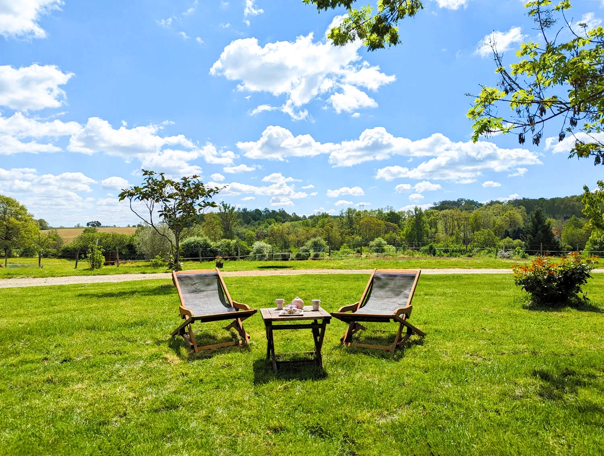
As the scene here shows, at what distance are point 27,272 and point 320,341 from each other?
16.3m

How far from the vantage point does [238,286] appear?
10148mm

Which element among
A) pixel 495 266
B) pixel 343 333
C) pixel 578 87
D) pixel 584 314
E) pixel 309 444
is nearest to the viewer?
pixel 309 444

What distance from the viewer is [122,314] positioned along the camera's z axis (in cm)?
653

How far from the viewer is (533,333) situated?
5.17 meters

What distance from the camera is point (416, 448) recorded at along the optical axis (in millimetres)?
2457

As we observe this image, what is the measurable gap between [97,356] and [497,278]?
11981 mm

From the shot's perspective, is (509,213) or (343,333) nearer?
(343,333)

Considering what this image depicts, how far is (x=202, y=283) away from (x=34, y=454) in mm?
3425

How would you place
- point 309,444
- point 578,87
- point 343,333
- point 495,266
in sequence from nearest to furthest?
point 309,444 → point 578,87 → point 343,333 → point 495,266

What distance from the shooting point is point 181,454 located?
2432 millimetres

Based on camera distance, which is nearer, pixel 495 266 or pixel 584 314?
pixel 584 314

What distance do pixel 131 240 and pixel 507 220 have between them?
5773 centimetres

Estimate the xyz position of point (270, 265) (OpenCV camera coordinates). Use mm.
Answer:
(-1638, 1966, 18359)

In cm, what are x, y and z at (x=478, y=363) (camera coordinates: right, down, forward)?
(201, 154, 398)

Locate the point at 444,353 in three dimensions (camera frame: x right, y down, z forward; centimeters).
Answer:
(177, 156, 432)

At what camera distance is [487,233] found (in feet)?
146

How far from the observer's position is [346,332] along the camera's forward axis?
5152 mm

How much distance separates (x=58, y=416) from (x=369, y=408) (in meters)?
2.62

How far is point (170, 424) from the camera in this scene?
9.13 ft

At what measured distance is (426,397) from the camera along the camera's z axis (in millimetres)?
3193

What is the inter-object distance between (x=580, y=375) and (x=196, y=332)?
4.89 metres

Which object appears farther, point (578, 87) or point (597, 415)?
point (578, 87)
